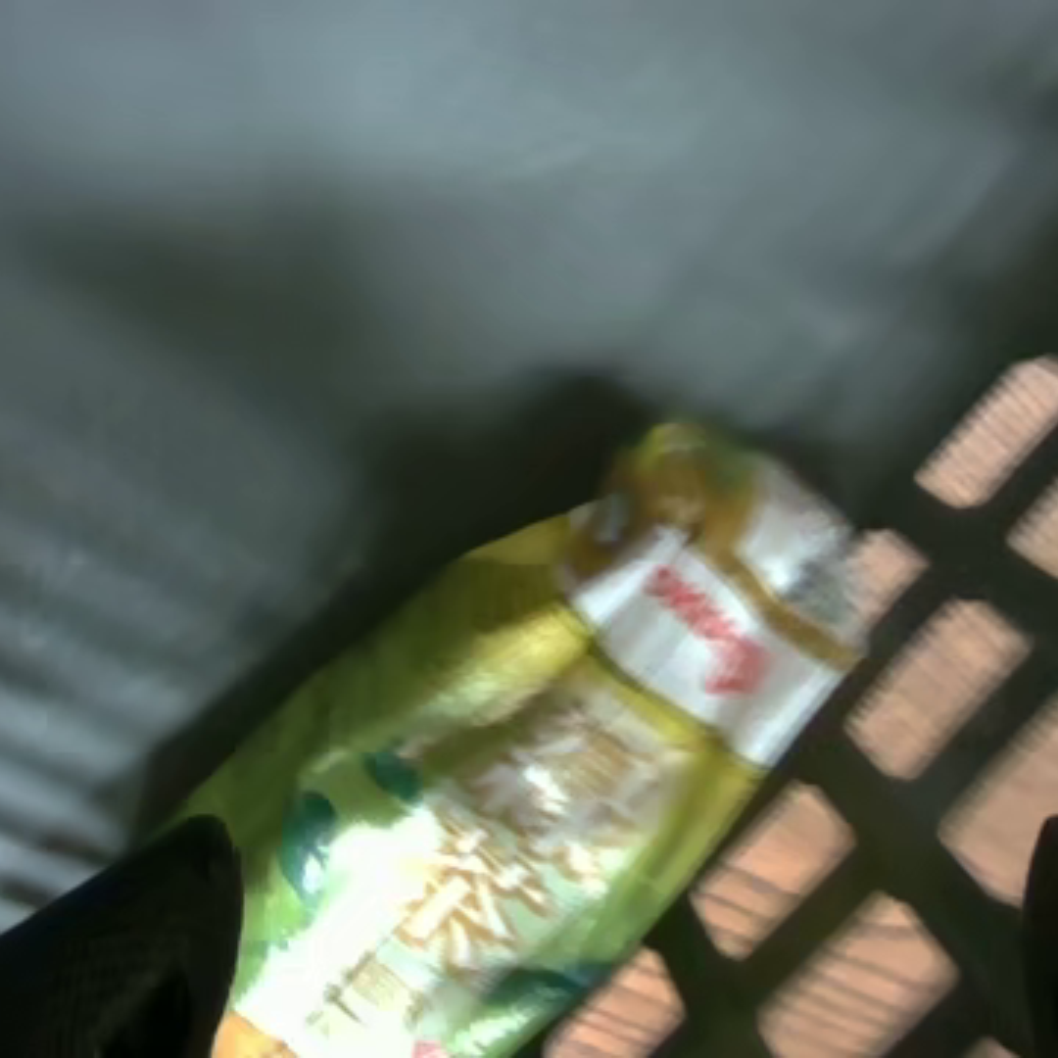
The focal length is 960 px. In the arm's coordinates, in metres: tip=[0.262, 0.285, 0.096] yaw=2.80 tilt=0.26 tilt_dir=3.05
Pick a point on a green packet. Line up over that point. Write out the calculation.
Green packet: pixel (477, 803)
Where the gripper would land: (543, 686)
Error right in the picture ≈ -0.010 m
Error up in the picture ≈ -0.013 m
Picture right, in the arm's axes = (cos(yaw), sin(yaw)) = (cos(2.80), sin(2.80)) = (-0.942, 0.335)
Picture up, in the arm's axes = (-sin(yaw), cos(yaw)) = (-0.335, -0.942)
Move = error right × picture right + error up × picture up = -0.010 × (-0.942, 0.335) + (-0.013) × (-0.335, -0.942) = (0.014, 0.009) m
Goal = tip + move = (0.262, 0.285) + (0.014, 0.009) = (0.276, 0.294) m
Distance to move = √(0.014² + 0.009²) = 0.017 m
Lined up to begin with (within 0.02 m)? 0.017 < 0.02, so yes
